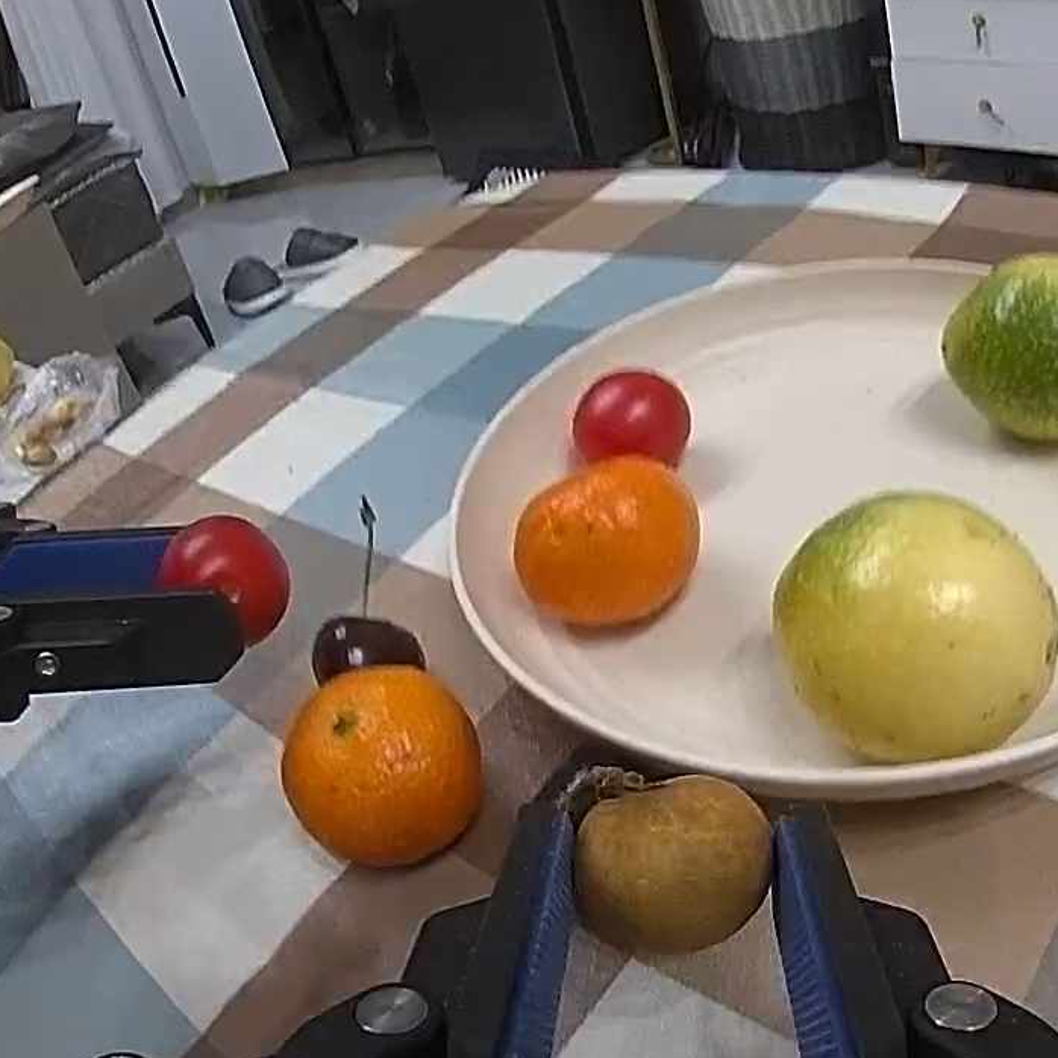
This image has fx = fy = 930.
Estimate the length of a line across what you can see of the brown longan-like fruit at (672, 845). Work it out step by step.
Real span ~ 2.8 cm
Opposite edges: (671, 955), (674, 777)
Span in pixels = sqrt((674 - 671)**2 + (955 - 777)**2) = 178 px
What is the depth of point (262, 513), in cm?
38.2
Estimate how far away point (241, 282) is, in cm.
225.6
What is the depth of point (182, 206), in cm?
369.6
